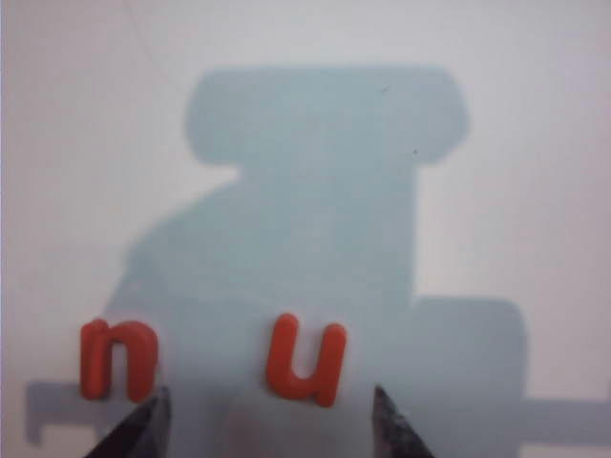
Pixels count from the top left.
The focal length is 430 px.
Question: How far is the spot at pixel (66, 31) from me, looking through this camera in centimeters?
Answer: around 13.7 centimeters

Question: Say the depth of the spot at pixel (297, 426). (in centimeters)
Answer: around 13.4 centimeters

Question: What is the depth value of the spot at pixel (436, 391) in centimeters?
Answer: around 13.2 centimeters

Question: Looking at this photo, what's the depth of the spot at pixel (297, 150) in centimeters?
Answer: around 13.3 centimeters

